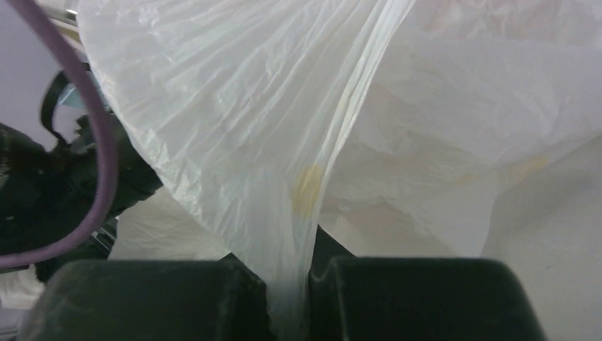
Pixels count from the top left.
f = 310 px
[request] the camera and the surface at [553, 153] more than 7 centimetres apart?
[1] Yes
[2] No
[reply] [1] Yes
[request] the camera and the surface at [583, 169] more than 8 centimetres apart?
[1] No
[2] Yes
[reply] [2] Yes
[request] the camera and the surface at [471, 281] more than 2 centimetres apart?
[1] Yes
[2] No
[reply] [1] Yes
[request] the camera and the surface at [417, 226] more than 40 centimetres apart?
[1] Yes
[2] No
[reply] [2] No
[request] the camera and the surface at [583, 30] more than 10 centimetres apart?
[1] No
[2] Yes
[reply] [2] Yes
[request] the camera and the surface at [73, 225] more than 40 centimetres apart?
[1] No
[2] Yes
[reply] [1] No
